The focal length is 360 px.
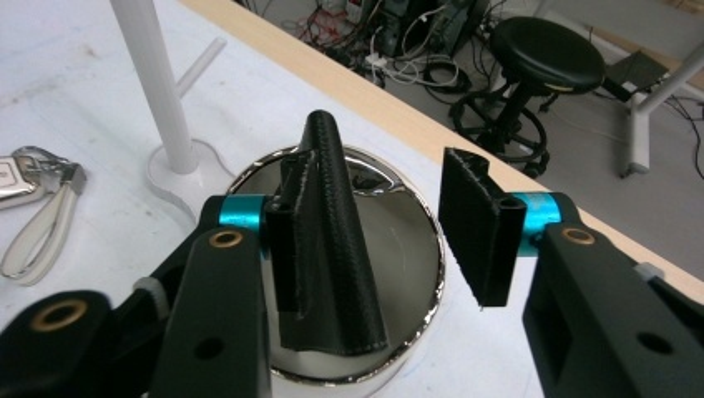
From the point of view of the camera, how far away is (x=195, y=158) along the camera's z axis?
286 mm

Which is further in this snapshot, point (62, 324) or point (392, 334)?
point (392, 334)

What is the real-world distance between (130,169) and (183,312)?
29.1 centimetres

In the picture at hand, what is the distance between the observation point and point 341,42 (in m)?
1.51

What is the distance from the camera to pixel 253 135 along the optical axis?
1.119 ft

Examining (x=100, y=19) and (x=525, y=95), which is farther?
(x=525, y=95)

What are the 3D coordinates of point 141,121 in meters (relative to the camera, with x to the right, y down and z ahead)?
(-0.192, -0.070, 0.329)

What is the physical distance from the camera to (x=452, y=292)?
28.5 centimetres

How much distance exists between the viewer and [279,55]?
0.43 meters

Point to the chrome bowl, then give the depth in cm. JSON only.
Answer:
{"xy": [415, 249], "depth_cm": 19.6}

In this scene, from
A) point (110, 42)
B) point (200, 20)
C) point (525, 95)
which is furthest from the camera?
point (525, 95)

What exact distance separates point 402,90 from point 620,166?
884mm

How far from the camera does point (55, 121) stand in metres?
0.31

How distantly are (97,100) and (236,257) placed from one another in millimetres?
357

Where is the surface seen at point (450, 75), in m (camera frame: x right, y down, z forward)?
(0.418, -0.519, 1.516)

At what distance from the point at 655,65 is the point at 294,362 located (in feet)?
7.61

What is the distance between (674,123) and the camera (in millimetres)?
1591

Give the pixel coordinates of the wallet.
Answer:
(332, 249)

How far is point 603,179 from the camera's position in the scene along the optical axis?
1314 millimetres
